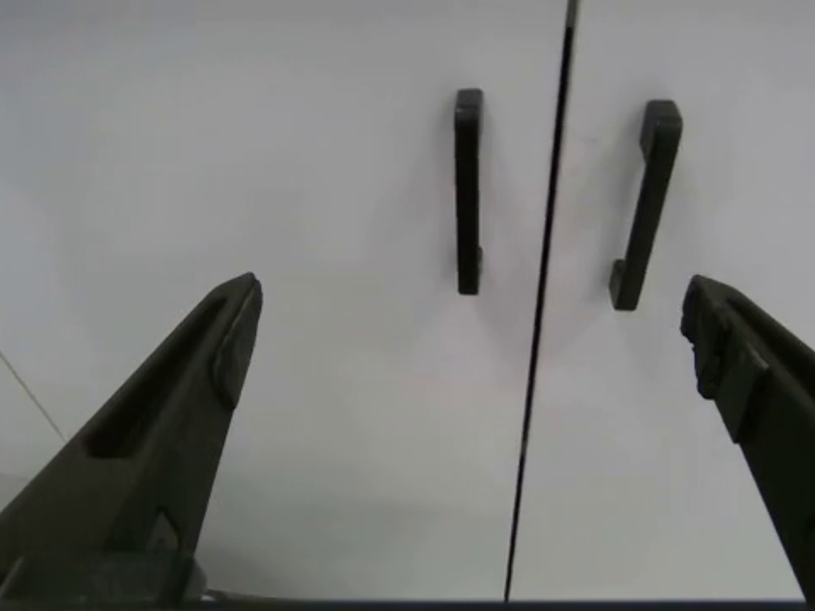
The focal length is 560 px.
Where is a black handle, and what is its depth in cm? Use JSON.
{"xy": [661, 134], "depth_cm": 22.2}
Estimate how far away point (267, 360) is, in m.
0.382
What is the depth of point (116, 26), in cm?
25.0
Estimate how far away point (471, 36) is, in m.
0.230
